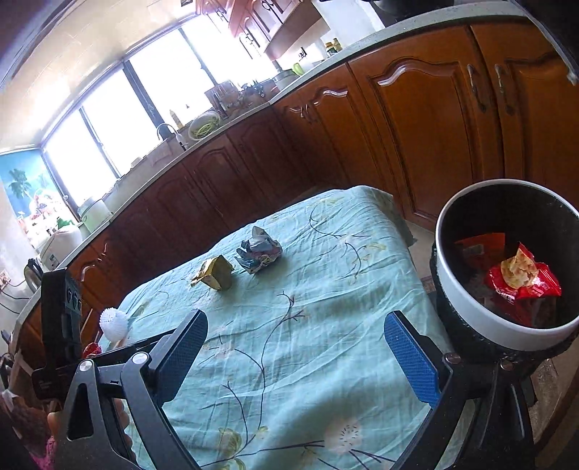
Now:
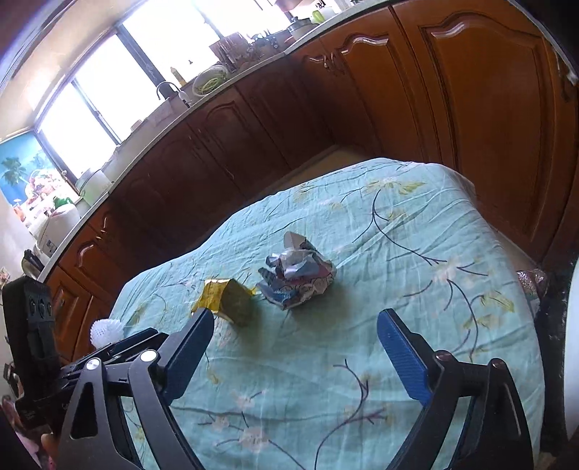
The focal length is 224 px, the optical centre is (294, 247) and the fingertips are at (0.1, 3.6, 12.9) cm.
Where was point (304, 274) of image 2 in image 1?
[263, 250]
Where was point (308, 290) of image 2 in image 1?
[265, 258]
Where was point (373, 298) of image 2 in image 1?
[302, 260]
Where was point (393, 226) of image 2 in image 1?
[320, 223]
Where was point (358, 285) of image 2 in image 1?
[294, 255]
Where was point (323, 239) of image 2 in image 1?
[279, 237]
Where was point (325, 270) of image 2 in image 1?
[276, 248]
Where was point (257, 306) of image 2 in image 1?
[235, 278]
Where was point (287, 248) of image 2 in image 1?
[253, 236]
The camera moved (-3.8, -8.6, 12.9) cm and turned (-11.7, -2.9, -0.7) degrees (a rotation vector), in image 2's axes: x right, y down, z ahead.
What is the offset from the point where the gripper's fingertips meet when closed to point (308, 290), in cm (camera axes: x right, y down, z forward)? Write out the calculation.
Same point in image 1: (265, 258)
Lens distortion: small
Corrected for the turn = (265, 258) rotated by (11.7, 2.9, 0.7) degrees = (276, 212)
Disparity in y = 212 − 290 = -78 px
Pixels from centre = 212 − 247 = -35 px
Depth = (focal length × move down − pixels from centre × move ahead) ÷ disparity = (224 × (-8.6) − (-35) × 12.9) ÷ (-78) = (-1926.4 − (-451.5)) ÷ (-78) = -1474.9 ÷ (-78) = 18.9 cm
Right of the camera = (x − centre x) × depth ÷ focal length = (308 − 294) × 18.9 ÷ 224 = 1.2 cm
Down from the camera = (y − centre y) × depth ÷ focal length = (290 − 247) × 18.9 ÷ 224 = 3.6 cm
Offset = (right, down, depth) − fingertips = (1.2, 3.6, 18.9) − (0.1, 3.6, 12.9) = (1.1, 0.0, 6.0) cm
Between the fingers? no
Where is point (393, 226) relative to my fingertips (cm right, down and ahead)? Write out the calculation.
Same point in image 1: (320, 223)
Lens distortion: too large to triangulate
Depth by eye ≈ 20.1 cm
Right of the camera ≈ 9.7 cm
Down from the camera ≈ -2.1 cm
Offset = (right, down, depth) − fingertips = (9.7, -2.1, 20.1) − (0.1, 3.6, 12.9) = (9.6, -5.7, 7.2) cm
Between the fingers? no
